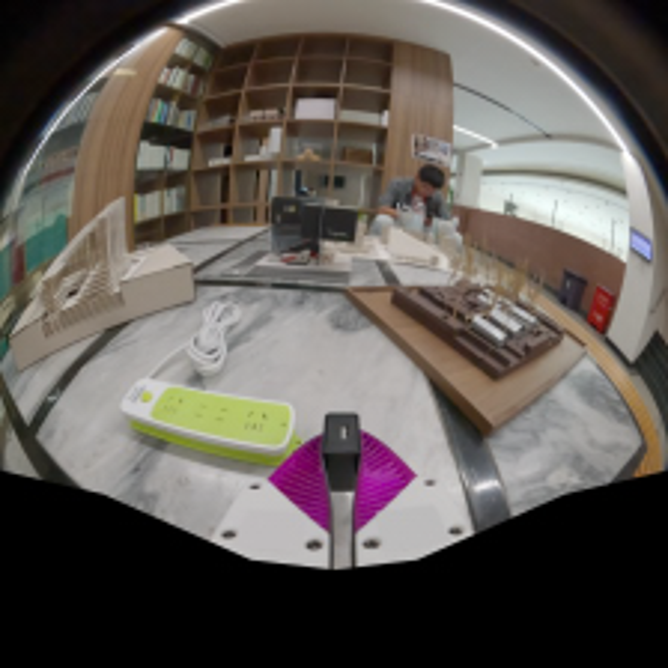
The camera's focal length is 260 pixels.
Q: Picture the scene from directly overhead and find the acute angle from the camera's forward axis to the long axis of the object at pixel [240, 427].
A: Around 89°
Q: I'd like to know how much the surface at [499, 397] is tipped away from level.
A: Around 0°
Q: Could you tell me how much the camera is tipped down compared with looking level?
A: Around 30°
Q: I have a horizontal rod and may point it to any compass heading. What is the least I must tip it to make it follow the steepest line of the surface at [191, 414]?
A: Around 1°
